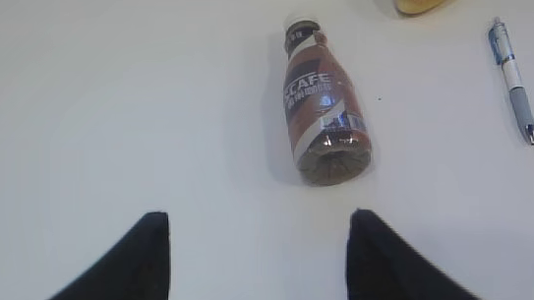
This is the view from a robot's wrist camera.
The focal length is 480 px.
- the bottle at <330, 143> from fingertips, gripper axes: 2.1 inches right, 2.5 inches down, 8.1 inches forward.
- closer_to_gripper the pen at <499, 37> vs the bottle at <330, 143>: The bottle.
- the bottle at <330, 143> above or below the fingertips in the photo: Above.
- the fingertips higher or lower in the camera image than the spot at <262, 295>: Higher.
